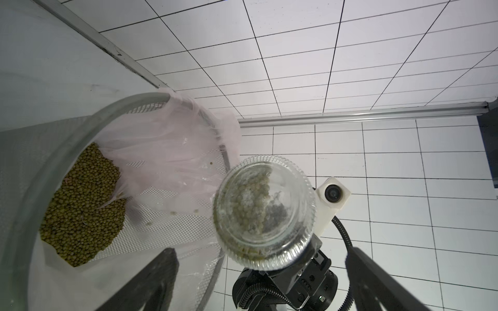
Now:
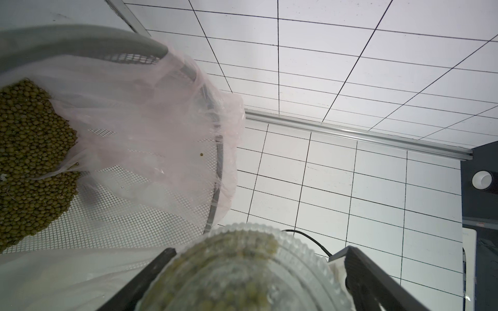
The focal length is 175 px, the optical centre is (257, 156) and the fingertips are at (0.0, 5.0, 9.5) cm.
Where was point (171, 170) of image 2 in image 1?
[191, 181]
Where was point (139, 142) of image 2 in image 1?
[164, 165]
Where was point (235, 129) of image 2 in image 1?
[233, 138]
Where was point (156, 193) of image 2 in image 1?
[184, 202]
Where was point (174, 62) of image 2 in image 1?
[176, 101]
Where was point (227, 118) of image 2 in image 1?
[223, 130]
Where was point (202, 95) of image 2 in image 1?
[201, 117]
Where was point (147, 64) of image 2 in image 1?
[159, 108]
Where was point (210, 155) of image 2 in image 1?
[218, 162]
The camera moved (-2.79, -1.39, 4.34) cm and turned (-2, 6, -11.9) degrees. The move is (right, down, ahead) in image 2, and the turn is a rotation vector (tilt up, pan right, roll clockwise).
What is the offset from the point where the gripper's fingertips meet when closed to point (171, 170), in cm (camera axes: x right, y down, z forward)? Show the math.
Match in image 1: (191, 181)
Lens distortion: small, but non-square pixels can throw off triangulation
Depth: about 21.6 cm
Right of the camera = (x - centre x) * depth / focal length = (171 - 257) * 21.6 / 175 = -10.6 cm
Down from the camera = (y - centre y) * depth / focal length = (170 - 156) * 21.6 / 175 = 1.7 cm
From the fingertips = (right, down, depth) - fingertips = (-10.6, 1.7, 21.6) - (0.0, 5.0, 9.5) = (-10.6, -3.3, 12.1) cm
If I closed now, would that point be between the fingertips? no
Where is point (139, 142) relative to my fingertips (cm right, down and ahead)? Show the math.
Match in image 1: (164, 165)
Lens distortion: small
Corrected for the turn = (164, 165) rotated by (2, -6, 11.9) degrees = (140, 137)
Parallax in y = 137 - 142 = -5 px, too small to triangulate
Depth: about 20.5 cm
Right of the camera = (x - centre x) * depth / focal length = (139 - 257) * 20.5 / 175 = -13.8 cm
Down from the camera = (y - centre y) * depth / focal length = (142 - 156) * 20.5 / 175 = -1.6 cm
From the fingertips = (right, down, depth) - fingertips = (-13.8, -1.6, 20.5) - (0.0, 5.0, 9.5) = (-13.8, -6.6, 11.0) cm
If I closed now, would that point be between the fingertips? no
